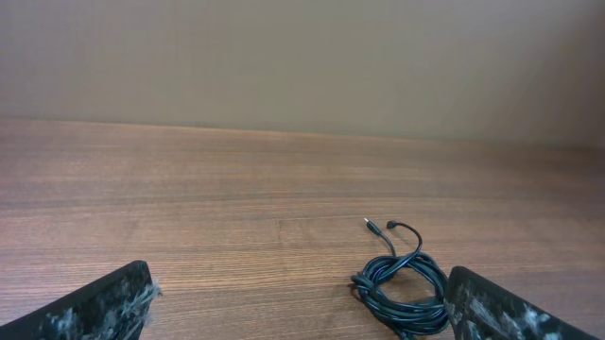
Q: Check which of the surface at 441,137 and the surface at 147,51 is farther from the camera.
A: surface at 441,137
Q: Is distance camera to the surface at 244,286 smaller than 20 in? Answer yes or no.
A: Yes
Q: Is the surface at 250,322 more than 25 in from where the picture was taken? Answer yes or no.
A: No
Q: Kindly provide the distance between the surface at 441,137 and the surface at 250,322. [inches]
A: 24.8
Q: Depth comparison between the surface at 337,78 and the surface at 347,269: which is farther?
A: surface at 337,78
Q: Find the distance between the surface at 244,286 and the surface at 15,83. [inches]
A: 21.4
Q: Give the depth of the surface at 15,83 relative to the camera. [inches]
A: 20.1
